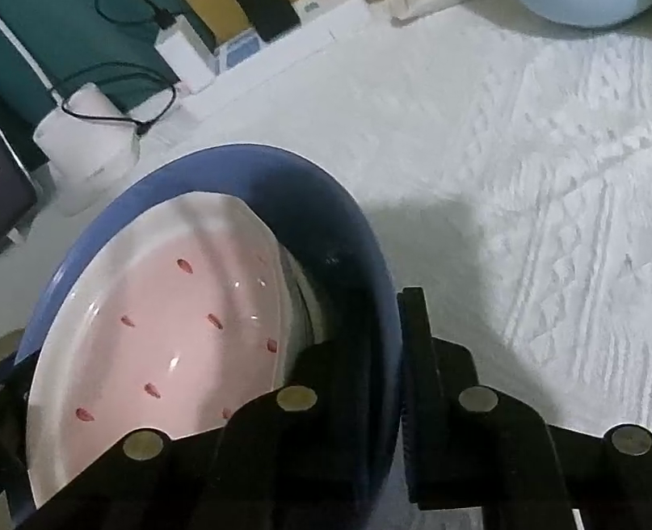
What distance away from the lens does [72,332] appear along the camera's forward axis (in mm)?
172

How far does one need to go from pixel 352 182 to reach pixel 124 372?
174 mm

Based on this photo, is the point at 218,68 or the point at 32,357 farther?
the point at 218,68

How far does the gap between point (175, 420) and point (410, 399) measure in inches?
4.57

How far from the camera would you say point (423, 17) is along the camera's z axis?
35.3 cm

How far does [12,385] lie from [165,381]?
2.41 inches

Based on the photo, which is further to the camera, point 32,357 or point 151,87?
point 151,87

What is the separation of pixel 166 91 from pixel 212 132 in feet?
0.435

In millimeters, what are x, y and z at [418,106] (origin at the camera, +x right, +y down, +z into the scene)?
(58, -100, 300)

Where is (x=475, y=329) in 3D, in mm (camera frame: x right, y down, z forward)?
(63, 29, 205)

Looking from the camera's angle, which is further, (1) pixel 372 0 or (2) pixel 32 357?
(1) pixel 372 0

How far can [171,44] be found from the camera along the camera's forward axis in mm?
372

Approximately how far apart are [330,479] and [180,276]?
11.9cm

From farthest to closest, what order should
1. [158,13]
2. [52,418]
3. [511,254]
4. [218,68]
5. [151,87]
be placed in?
[151,87], [218,68], [158,13], [511,254], [52,418]

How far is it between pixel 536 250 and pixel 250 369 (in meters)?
0.133

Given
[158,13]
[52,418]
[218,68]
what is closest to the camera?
[52,418]

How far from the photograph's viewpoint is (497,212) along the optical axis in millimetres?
229

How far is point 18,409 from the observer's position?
152mm

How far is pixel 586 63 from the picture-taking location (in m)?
0.245

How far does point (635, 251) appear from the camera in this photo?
18.1cm

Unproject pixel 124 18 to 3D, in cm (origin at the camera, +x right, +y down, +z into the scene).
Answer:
(-21.4, -23.8, 43.4)

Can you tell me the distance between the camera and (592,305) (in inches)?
7.15

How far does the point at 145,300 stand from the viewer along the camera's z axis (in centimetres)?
17.9
